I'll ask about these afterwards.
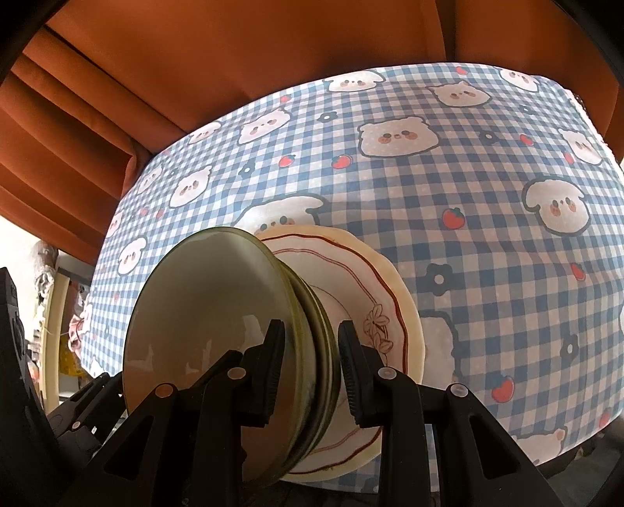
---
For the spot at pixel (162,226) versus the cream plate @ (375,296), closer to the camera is the cream plate @ (375,296).
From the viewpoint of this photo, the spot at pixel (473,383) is 14.1 cm away.
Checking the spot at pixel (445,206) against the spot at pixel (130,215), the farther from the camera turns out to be the spot at pixel (130,215).
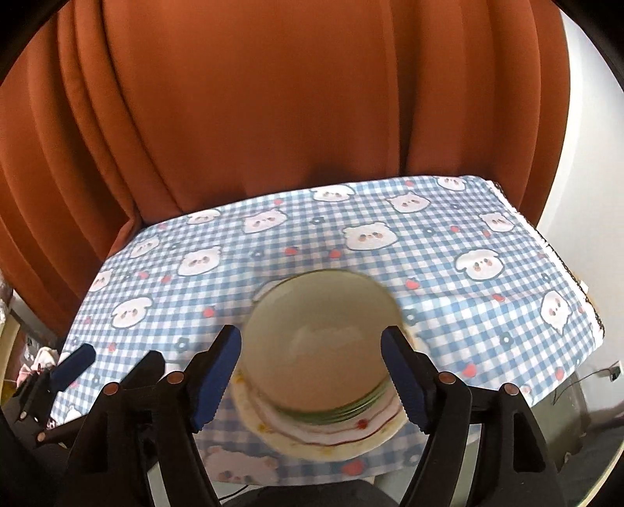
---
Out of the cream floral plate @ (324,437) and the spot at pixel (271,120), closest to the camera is the cream floral plate @ (324,437).
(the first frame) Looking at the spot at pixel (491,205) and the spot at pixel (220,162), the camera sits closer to the spot at pixel (491,205).
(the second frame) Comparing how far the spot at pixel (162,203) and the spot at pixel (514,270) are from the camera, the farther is the spot at pixel (162,203).
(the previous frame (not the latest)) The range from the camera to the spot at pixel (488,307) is 15.7 cm.
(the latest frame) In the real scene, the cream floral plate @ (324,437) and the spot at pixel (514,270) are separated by 42.9 cm, point to point.
